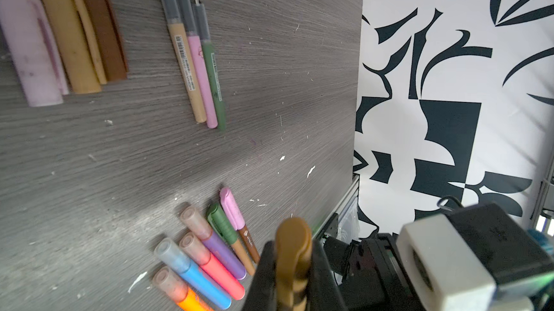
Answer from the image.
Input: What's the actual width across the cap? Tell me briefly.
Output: 1.2 centimetres, roughly.
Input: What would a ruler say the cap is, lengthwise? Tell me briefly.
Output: My estimate is 2.9 centimetres.
